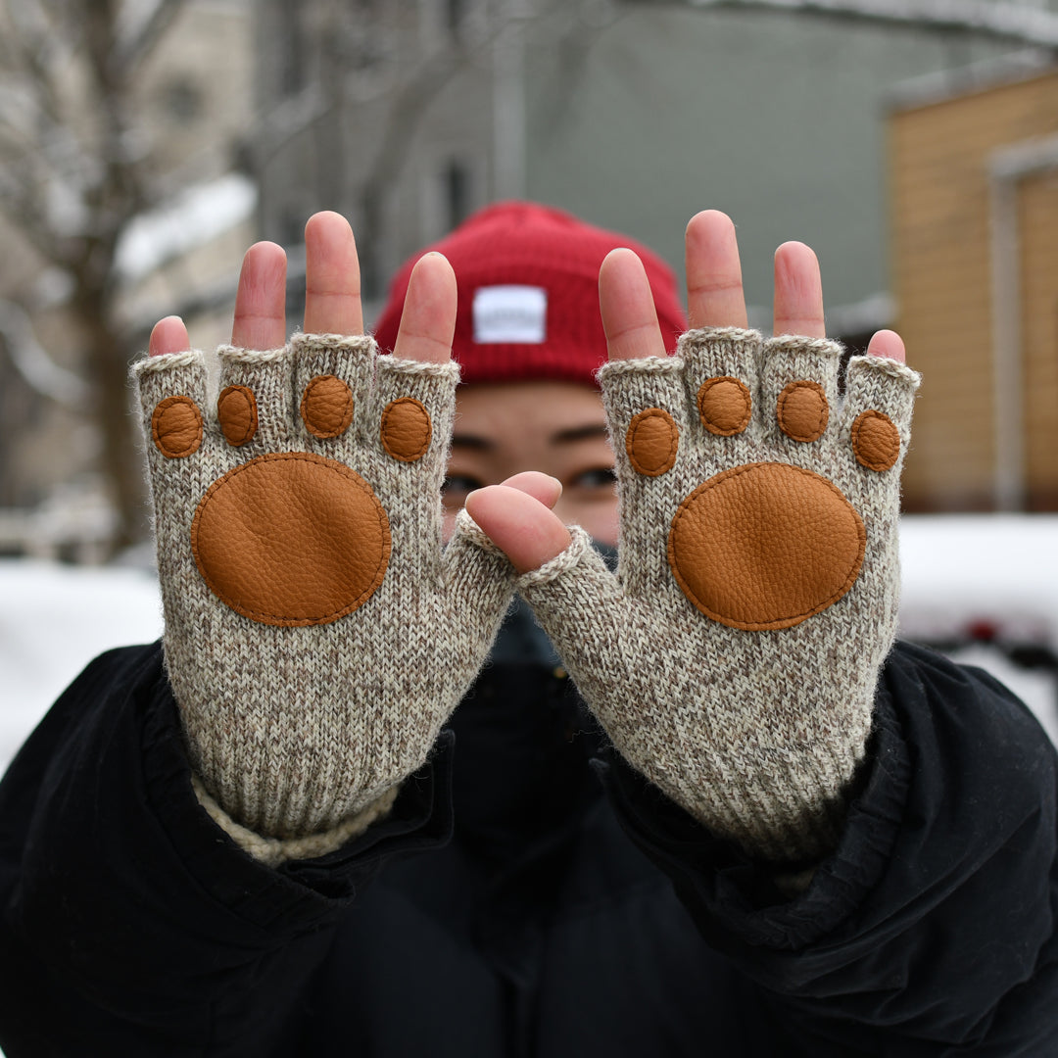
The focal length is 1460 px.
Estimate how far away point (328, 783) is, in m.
0.46
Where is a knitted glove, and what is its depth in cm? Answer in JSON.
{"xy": [744, 578], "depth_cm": 45.4}
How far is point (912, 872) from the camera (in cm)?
44.1
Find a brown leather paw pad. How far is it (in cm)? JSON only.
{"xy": [291, 539], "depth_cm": 45.5}
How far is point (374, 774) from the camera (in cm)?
45.9
